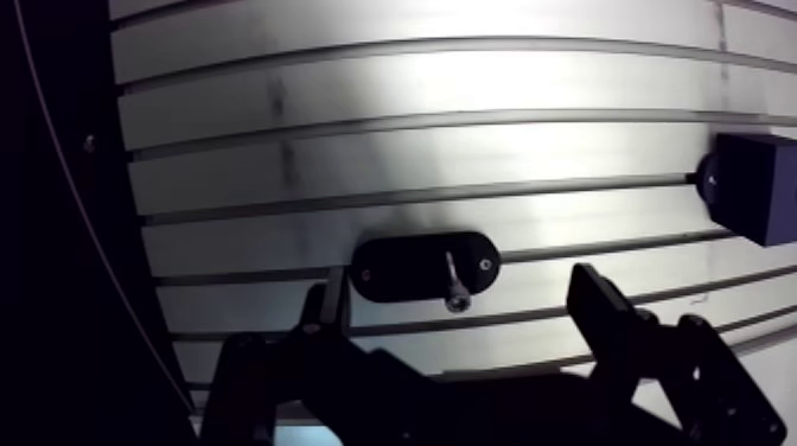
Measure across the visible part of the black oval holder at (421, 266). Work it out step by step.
Real size ≈ 4.4 cm
Edges: (425, 234), (425, 299)
Size in the image = 299 − 234 = 65 px
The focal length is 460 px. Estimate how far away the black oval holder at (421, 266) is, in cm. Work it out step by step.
Distance from the camera = focal length × real size / size in the image = 460 × 4.4 / 65 = 31.1 cm
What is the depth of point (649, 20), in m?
0.264
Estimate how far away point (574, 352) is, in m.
0.343
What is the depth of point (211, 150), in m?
0.295
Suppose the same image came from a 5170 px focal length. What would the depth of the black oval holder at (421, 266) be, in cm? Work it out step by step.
Distance from the camera = focal length × real size / size in the image = 5170 × 4.4 / 65 = 350.0 cm
